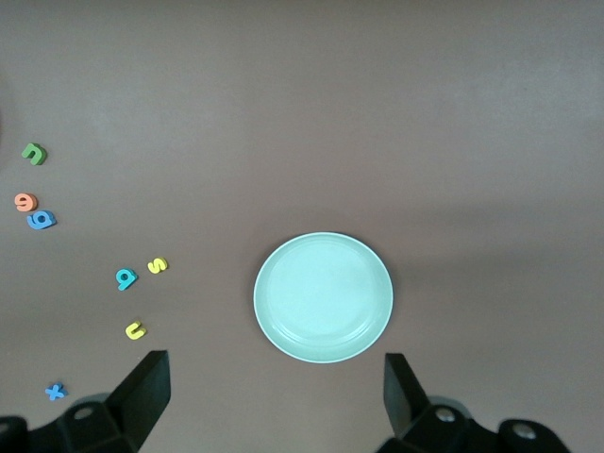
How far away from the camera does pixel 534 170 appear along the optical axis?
0.50 m

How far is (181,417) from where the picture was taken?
0.59m

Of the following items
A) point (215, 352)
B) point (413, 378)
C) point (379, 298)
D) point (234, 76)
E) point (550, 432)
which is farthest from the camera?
point (215, 352)

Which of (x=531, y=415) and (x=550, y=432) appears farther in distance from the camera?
(x=531, y=415)

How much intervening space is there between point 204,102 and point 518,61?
41.7 centimetres

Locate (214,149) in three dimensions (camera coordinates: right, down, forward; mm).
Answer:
(-123, -108, 501)

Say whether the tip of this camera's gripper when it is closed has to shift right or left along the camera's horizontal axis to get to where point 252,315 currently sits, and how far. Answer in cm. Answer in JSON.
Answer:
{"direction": "left", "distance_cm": 6.7}

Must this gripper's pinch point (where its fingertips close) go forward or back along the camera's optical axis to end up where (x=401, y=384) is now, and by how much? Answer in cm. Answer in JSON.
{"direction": "back", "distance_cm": 4.3}

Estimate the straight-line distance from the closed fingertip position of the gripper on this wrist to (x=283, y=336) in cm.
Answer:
39.6

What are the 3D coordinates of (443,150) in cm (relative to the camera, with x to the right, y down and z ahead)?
(18.9, -10.6, 49.6)

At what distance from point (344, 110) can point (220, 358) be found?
0.41 meters

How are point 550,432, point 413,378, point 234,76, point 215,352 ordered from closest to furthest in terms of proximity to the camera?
point 550,432, point 413,378, point 234,76, point 215,352

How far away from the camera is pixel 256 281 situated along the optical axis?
20.11 inches

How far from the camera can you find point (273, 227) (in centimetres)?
52.2

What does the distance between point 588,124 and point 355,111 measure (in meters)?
0.31

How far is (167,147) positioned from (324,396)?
44.5 cm

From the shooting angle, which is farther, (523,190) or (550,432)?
(523,190)

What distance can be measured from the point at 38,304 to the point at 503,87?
2.426 feet

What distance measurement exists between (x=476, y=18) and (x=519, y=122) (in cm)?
14.6

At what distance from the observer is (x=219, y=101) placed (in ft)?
1.60

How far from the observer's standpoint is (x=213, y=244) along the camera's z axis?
529mm

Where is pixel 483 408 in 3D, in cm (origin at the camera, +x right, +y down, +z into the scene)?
(28.6, 28.8, 57.8)

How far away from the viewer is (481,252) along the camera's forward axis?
0.53 m

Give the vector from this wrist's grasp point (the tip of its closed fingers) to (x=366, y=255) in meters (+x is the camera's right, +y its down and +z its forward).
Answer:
(0.098, -0.021, 0.350)

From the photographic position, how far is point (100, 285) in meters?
0.55

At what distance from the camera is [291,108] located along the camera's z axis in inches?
19.22
